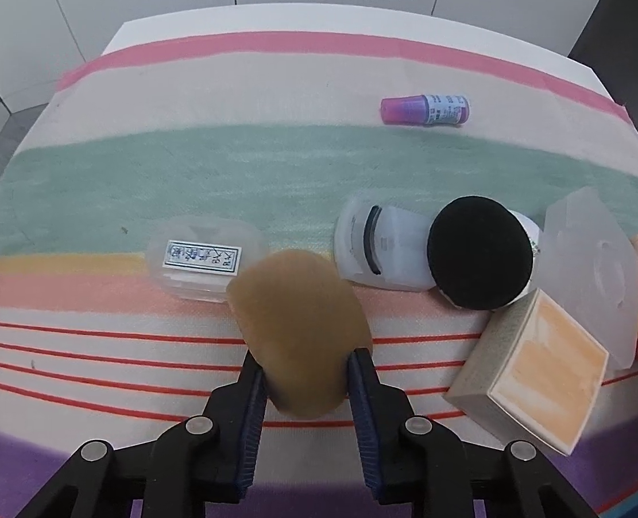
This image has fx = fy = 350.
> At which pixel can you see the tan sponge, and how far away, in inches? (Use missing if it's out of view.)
(302, 330), 4.3 in
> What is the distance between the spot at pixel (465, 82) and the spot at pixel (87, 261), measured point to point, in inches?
It's about 11.3 in.
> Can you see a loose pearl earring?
no
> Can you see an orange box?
yes
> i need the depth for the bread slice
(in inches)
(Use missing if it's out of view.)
missing
